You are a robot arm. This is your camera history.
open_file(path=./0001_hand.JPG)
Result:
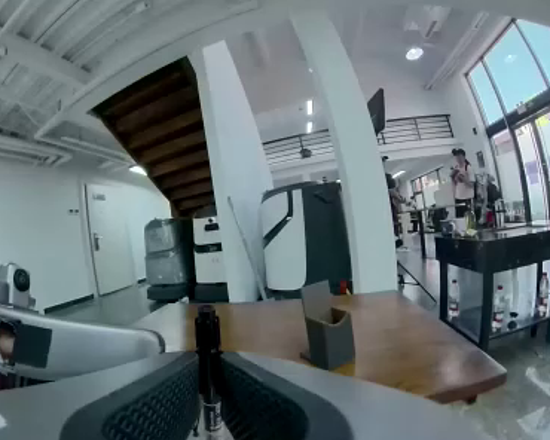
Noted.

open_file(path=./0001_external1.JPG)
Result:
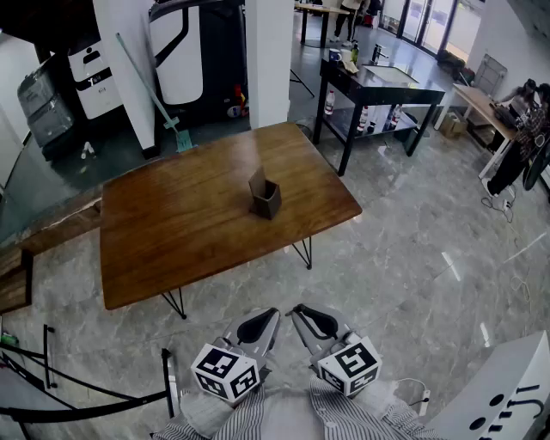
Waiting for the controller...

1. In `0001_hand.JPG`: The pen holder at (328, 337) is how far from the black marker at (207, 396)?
0.37 m
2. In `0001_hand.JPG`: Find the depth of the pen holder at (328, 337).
0.41 m
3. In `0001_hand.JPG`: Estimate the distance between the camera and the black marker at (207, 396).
0.09 m
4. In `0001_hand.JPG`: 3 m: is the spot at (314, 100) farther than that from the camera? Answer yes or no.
yes
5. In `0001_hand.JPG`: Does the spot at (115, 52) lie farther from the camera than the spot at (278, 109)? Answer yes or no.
no
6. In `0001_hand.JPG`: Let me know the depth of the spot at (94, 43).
1.21 m
